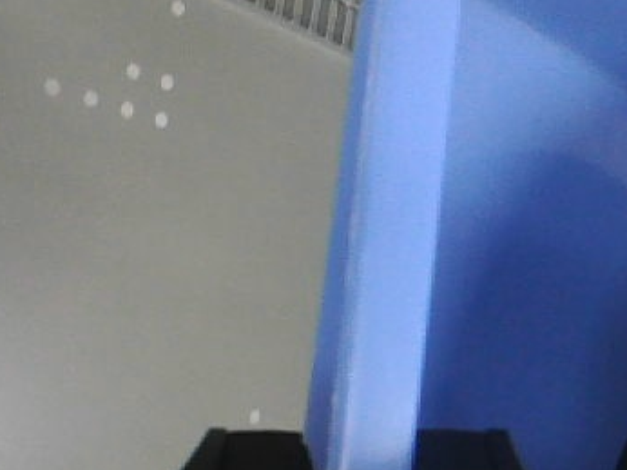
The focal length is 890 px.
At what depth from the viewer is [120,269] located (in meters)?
1.242

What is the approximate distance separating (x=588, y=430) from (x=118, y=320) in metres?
1.090

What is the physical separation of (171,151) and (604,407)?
1.130 m

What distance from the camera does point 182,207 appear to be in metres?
1.306

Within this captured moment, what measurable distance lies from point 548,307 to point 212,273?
3.790ft

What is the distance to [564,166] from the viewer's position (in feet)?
0.667

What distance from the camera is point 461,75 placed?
0.592 feet

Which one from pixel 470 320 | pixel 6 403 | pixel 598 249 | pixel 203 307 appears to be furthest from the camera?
pixel 203 307

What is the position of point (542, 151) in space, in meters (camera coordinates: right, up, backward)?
(0.051, 0.019, -0.199)

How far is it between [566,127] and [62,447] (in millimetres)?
1099

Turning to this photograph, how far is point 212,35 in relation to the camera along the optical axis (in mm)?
1340

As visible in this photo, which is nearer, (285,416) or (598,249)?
(598,249)

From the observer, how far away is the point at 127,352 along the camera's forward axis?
124.7cm

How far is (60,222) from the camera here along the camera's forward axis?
46.81 inches

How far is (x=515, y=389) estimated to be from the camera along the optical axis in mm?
195

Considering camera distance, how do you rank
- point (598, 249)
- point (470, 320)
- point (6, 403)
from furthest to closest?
1. point (6, 403)
2. point (598, 249)
3. point (470, 320)

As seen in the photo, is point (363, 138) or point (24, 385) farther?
point (24, 385)

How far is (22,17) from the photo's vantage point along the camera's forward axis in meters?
1.161

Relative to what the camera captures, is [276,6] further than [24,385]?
Yes

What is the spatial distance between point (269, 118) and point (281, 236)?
18.5cm

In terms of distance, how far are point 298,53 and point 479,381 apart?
1.293 metres

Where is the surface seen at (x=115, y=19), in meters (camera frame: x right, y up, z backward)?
(-0.267, 0.291, -1.240)

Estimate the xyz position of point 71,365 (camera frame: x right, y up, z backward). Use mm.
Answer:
(-317, -173, -1195)
